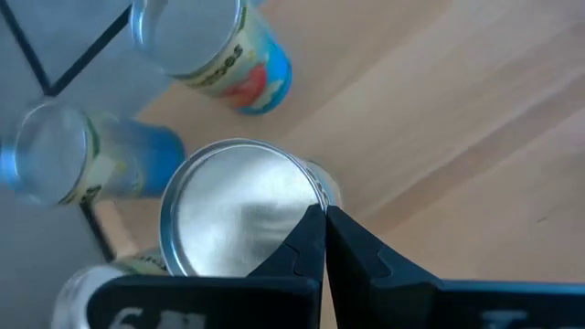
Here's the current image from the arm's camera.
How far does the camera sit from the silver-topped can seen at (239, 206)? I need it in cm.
12.7
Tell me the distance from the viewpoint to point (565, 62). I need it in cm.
19.2
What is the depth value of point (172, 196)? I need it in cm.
13.2
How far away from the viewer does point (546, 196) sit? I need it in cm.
31.6
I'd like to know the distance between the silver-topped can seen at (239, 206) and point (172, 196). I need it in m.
0.031
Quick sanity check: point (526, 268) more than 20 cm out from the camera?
Yes
